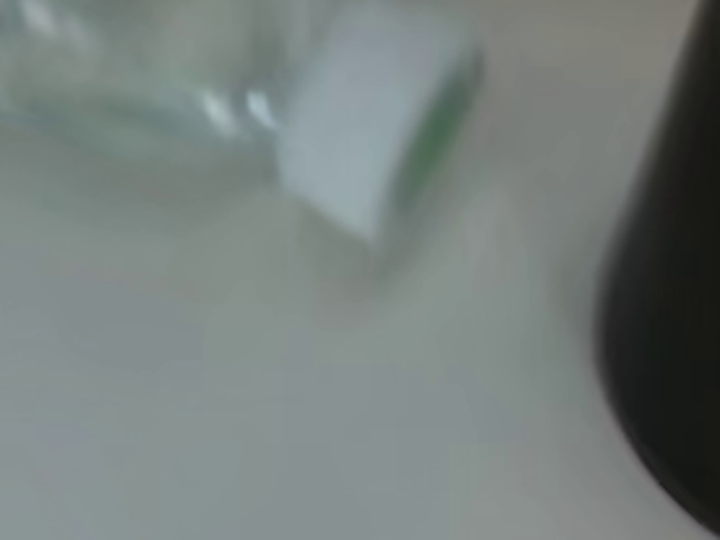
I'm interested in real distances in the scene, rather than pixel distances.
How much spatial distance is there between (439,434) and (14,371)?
0.069 metres

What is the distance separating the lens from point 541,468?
24.5 centimetres

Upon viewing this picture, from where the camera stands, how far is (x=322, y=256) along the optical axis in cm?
25.9

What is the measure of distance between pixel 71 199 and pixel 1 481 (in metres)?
0.050

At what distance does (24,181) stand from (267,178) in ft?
0.134

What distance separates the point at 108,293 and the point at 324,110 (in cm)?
5.5

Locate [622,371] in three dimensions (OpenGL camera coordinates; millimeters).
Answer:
(38, -15, -236)

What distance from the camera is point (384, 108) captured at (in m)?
0.221

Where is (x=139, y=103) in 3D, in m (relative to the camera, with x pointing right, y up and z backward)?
(-0.034, 0.025, -0.242)

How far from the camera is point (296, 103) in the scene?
22.6cm

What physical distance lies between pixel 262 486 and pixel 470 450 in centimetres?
3.3

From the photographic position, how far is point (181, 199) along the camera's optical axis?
10.38 inches

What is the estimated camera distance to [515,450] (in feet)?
0.807

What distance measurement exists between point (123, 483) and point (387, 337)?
1.89 inches

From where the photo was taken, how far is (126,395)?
249mm

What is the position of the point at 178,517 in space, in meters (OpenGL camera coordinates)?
(-0.028, -0.038, -0.241)

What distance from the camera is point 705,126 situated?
0.587ft

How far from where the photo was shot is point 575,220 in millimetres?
262

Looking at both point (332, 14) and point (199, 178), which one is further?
point (199, 178)
